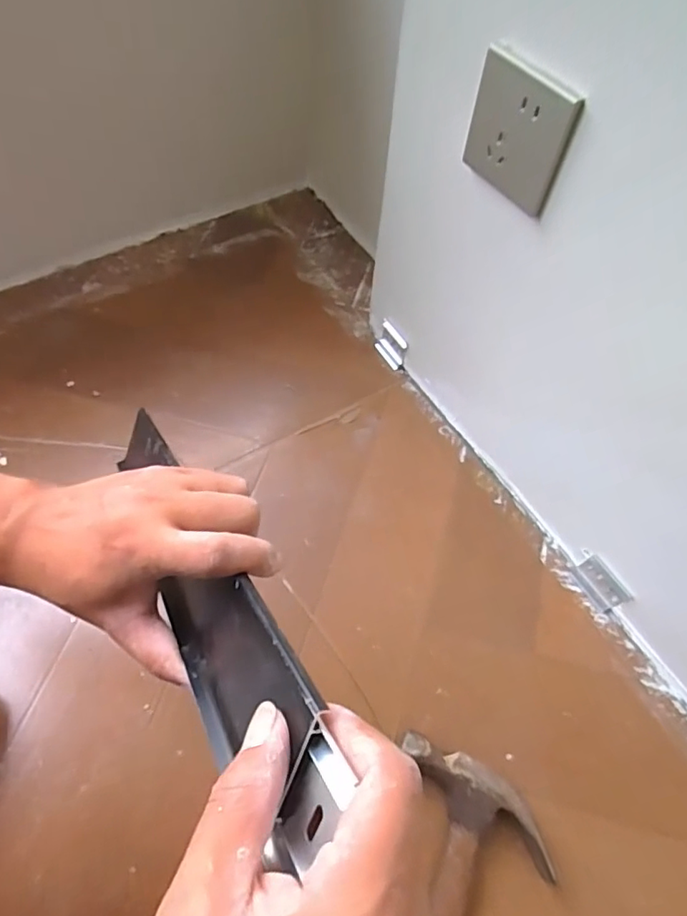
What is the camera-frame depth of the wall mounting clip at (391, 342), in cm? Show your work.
Edge pixels: (385, 319), (400, 370)
Real span parallel to the image plane ≈ 7.0 cm
Span in pixels = √((400 − 385)² + (370 − 319)²) = 53 px
Focal length ≈ 550 px
Distance = focal length × real span / span in pixels = 550 × 7.0 / 53 = 72.6 cm
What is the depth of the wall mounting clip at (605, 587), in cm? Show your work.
Edge pixels: (586, 556), (624, 603)
Real span parallel to the image plane ≈ 6.4 cm
Span in pixels = √((624 − 586)² + (603 − 556)²) = 60 px
Distance = focal length × real span / span in pixels = 550 × 6.4 / 60 = 58.7 cm
